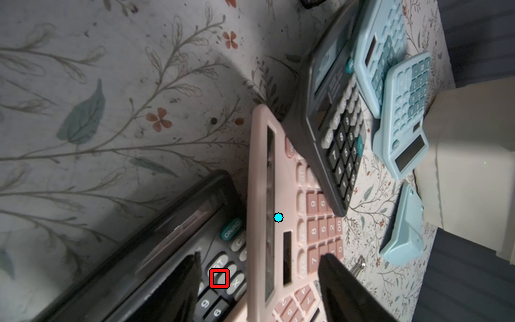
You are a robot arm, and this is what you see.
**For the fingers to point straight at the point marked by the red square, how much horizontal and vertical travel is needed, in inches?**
left: 1.1 inches and down: 1.7 inches

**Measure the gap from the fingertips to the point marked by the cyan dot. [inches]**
1.3 inches

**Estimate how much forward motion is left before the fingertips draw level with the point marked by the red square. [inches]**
0.7 inches

